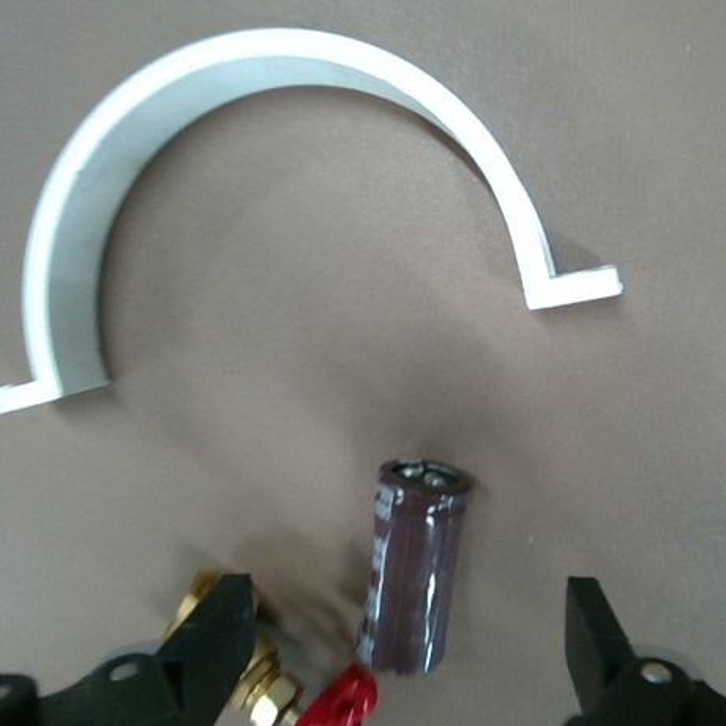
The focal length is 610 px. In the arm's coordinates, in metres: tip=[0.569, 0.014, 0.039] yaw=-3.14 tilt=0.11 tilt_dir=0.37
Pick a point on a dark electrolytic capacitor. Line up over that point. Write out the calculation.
Dark electrolytic capacitor: pixel (422, 493)
Where the gripper would land: (419, 584)
Offset right in the image ≈ 0.002 m
Offset up in the image ≈ 0.028 m
Image right, in the arm's axes = (cos(yaw), sin(yaw)) = (cos(-3.14), sin(-3.14)) = (-1.000, -0.002)
Image up, in the arm's axes = (-sin(yaw), cos(yaw)) = (0.002, -1.000)
Move = offset right * image right + offset up * image up = 0.002 * (-1.000, -0.002) + 0.028 * (0.002, -1.000) = (-0.002, -0.028) m
Target = tip + move = (0.569, 0.014) + (-0.002, -0.028) = (0.567, -0.014) m
Distance to move = sqrt((-0.002)^2 + (-0.028)^2) = 0.028 m
Lined up before the move (within 0.02 m)? 0.028 >= 0.02, so no
